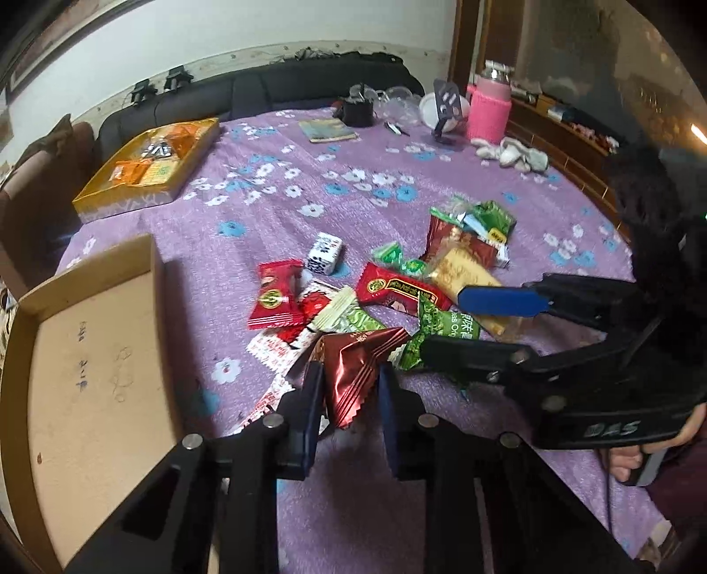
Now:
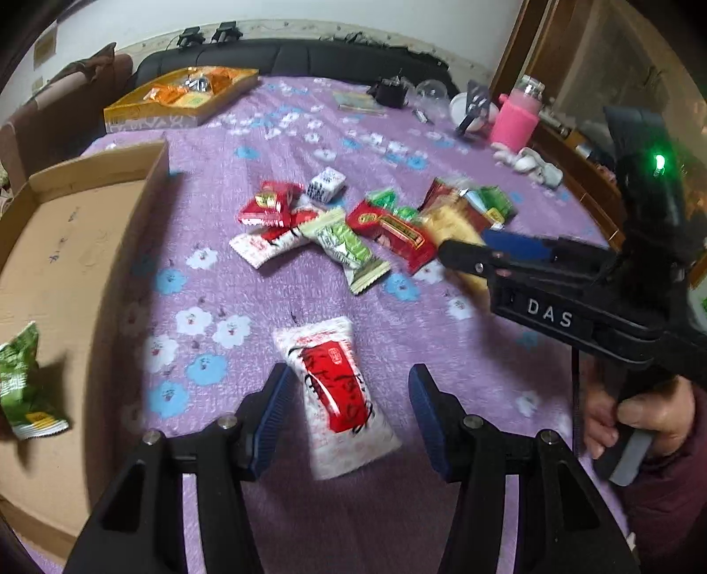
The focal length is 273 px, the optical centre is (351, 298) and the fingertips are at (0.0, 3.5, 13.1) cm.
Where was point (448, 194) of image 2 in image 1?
[450, 234]
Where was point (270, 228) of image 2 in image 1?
[284, 328]
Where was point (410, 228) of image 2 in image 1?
[421, 288]
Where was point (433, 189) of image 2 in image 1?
[432, 227]
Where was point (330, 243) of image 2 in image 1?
[349, 334]
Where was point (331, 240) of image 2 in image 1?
[350, 332]
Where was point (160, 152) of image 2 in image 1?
[151, 253]
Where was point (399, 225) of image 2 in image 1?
[411, 289]
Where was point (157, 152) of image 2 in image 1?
[146, 251]
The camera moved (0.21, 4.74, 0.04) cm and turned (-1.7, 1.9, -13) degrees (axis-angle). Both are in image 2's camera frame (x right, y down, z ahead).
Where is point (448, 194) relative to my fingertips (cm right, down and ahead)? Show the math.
In image 1: (450, 234)
Lens distortion: too large to triangulate
Depth by eye ~ 20.7 cm
Right of the camera ~ 8.2 cm
Down from the camera ~ -8.8 cm
From the fingertips = (right, down, depth) - fingertips = (8.2, -8.8, 20.7) - (0.0, 3.5, 13.1) = (8.2, -12.3, 7.6) cm
If I closed now, would that point be between the fingertips? no
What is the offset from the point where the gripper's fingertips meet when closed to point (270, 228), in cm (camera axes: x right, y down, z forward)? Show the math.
In image 1: (284, 328)
Lens distortion: small
With the camera's turn undone = (284, 328) rotated by (1.7, -1.9, 13) degrees = (270, 303)
Shift in y = 303 - 228 = 75 px
Pixels from centre = 303 - 298 = 5 px
Depth = (focal length * move down - pixels from centre * move ahead) / shift = (273 * 4.74 - 5 * 0.04) / 75 = (1294.02 - 0.2) / 75 = 1293.82 / 75 = 17.3 cm
Right of the camera ~ -5.4 cm
Down from the camera ~ -4.7 cm
From the fingertips = (right, down, depth) - fingertips = (-5.4, -4.7, 17.3) - (0.0, 3.5, 13.1) = (-5.4, -8.2, 4.2) cm
If I closed now, would that point be between the fingertips? no
